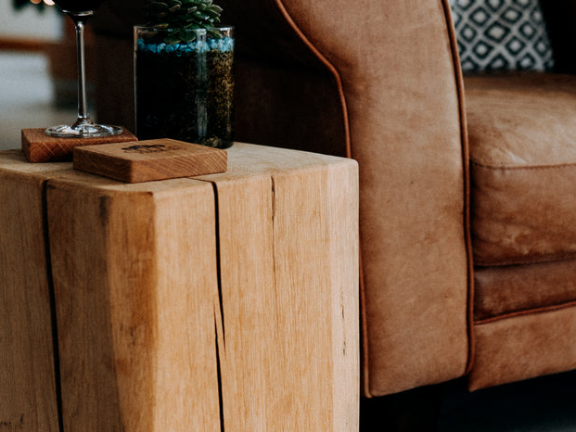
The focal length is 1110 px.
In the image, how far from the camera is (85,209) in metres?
0.94

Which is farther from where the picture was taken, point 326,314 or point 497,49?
point 497,49

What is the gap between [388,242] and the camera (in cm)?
125

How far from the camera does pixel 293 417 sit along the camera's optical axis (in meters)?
1.08

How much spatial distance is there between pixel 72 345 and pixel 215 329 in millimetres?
124

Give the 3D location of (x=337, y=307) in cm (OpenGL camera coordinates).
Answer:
(5, -9, -109)

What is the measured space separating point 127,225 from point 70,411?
0.64ft

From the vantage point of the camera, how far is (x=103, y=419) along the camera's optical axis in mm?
975

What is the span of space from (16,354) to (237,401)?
21 centimetres

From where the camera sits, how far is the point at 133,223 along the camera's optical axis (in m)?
0.92

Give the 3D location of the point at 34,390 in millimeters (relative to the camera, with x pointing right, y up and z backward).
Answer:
(-232, -161, -1046)

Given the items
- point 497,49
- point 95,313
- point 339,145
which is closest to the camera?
point 95,313

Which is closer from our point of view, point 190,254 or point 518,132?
point 190,254

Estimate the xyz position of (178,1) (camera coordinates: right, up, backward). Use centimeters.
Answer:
(-11, 21, -112)

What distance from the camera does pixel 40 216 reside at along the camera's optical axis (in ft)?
3.26

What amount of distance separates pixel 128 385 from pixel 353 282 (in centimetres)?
27

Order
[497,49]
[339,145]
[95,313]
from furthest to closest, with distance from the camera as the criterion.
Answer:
[497,49] > [339,145] > [95,313]

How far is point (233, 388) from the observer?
102cm

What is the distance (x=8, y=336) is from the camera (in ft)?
3.49

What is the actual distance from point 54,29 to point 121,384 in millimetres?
6779

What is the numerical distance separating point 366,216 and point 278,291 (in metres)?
0.23

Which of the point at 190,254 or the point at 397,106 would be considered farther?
the point at 397,106

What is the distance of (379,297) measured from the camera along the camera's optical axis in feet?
4.13
